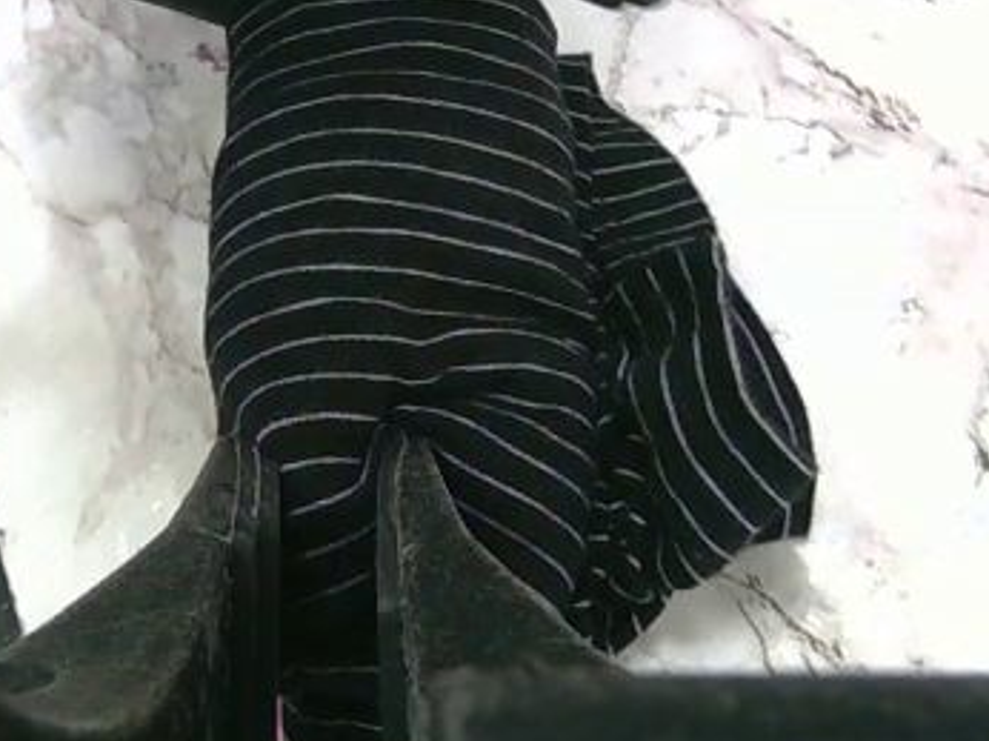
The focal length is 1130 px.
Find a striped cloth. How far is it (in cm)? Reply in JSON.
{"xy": [467, 258], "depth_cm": 14.7}
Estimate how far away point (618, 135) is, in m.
0.176
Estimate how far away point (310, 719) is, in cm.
13.2
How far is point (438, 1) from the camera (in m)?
0.161
